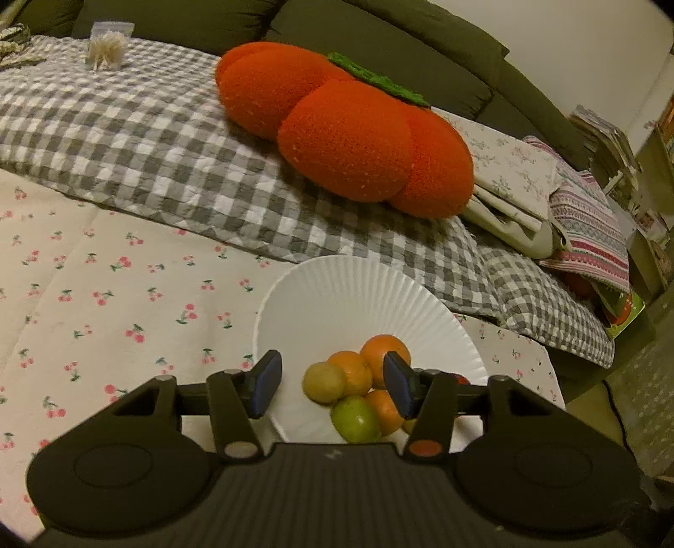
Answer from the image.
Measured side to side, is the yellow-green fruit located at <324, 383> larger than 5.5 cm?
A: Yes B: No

B

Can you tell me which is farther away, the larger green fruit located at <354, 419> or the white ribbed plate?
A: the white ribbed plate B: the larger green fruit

A

